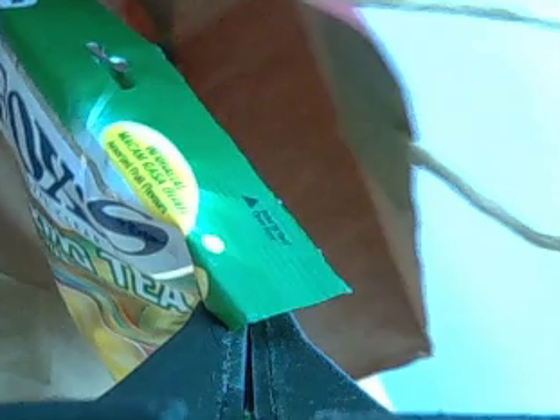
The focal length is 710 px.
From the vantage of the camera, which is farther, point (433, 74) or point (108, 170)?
point (433, 74)

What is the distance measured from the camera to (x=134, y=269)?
131mm

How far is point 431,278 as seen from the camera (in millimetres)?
592

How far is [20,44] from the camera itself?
0.139 meters

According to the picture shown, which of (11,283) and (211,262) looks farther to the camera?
(11,283)

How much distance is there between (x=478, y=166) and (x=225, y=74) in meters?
0.245

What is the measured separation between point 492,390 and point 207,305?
1.785 ft

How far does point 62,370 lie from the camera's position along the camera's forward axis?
0.284m

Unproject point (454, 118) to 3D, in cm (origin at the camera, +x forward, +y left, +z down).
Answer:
(55.1, -13.5, -7.1)

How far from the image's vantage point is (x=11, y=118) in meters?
0.147

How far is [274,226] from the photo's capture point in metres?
0.123

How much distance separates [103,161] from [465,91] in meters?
0.460

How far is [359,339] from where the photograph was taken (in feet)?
0.920

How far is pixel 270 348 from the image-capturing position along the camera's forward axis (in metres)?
0.102

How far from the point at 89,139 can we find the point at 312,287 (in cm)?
4.8

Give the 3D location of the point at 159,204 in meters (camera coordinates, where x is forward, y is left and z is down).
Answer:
(0.118, 0.020, -0.001)

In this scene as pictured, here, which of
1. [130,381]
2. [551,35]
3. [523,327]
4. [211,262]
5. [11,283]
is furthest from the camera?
[523,327]

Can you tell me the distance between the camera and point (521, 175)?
21.56 inches

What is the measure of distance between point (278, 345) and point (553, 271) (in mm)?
506

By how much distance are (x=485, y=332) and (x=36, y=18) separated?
1.709 ft

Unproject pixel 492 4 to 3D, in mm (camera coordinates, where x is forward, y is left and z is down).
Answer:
(519, -155, -150)

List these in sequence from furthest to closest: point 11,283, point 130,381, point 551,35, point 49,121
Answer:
1. point 551,35
2. point 11,283
3. point 49,121
4. point 130,381

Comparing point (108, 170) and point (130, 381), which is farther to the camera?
point (108, 170)
